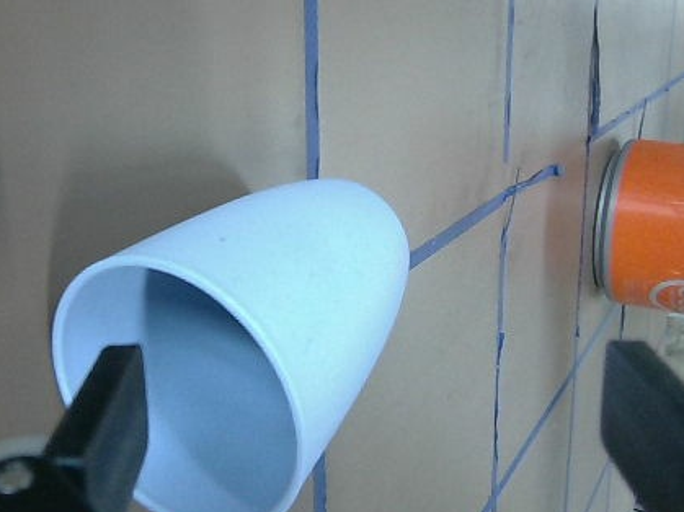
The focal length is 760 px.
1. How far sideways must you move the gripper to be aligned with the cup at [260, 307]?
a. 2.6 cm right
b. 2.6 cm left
b.
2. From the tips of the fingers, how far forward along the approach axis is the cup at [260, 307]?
2.0 cm
